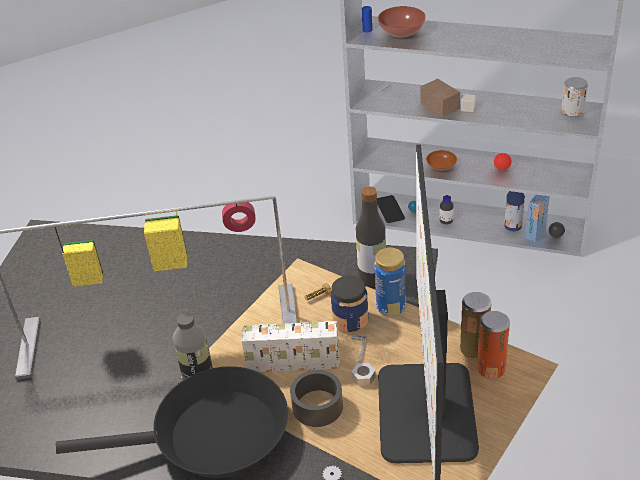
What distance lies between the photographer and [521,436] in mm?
2700

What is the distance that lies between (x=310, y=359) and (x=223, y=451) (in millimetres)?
242

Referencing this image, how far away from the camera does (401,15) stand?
3051 mm

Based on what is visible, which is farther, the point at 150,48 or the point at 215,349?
the point at 150,48

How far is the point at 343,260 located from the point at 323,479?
1.866ft

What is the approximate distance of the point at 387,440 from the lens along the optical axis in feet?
5.328

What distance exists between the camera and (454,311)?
3.102 meters

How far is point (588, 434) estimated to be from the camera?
2.689 meters

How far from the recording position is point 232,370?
68.20 inches

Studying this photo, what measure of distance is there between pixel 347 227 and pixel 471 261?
19.23 inches

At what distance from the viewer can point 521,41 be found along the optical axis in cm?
292.3

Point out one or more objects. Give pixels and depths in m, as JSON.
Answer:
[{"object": "monitor", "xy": [408, 379], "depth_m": 1.726}]

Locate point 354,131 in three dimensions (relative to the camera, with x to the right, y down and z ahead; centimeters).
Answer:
(12.1, -38.1, 325.4)

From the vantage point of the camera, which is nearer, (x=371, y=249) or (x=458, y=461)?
(x=458, y=461)

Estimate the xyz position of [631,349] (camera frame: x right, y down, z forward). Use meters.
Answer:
(0.982, 0.345, 2.923)

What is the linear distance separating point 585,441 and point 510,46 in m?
1.221

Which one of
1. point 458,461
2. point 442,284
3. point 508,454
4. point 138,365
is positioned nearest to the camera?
point 458,461

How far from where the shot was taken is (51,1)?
4.530m
